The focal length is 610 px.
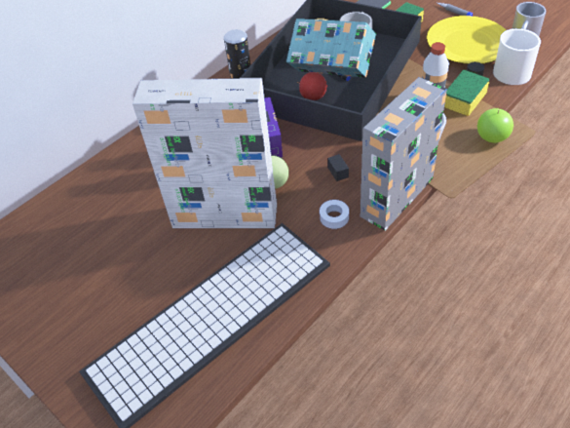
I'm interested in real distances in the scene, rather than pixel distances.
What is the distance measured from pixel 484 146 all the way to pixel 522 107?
123.0 centimetres

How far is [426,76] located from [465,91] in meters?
0.097

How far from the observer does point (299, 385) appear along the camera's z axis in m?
1.696

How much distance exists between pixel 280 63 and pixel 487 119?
0.536 meters

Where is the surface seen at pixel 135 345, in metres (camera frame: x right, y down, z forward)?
(-0.244, 0.215, 1.019)

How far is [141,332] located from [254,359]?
194 millimetres

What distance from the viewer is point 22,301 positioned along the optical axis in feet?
3.634

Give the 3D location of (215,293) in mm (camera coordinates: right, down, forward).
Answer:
(-119, 138, 1069)

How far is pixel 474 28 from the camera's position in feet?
5.068

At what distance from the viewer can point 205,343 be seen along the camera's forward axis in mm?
1008

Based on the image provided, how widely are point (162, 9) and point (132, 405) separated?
0.890 m

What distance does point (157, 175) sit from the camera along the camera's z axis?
1078mm

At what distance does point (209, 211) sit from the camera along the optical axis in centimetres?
114.6

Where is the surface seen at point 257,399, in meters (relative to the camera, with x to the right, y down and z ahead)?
(-0.073, 0.499, 1.680)

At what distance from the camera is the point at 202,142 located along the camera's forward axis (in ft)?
3.320

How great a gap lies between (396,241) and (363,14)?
791 mm

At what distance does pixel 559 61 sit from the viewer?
8.297 feet

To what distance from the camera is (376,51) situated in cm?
151.6
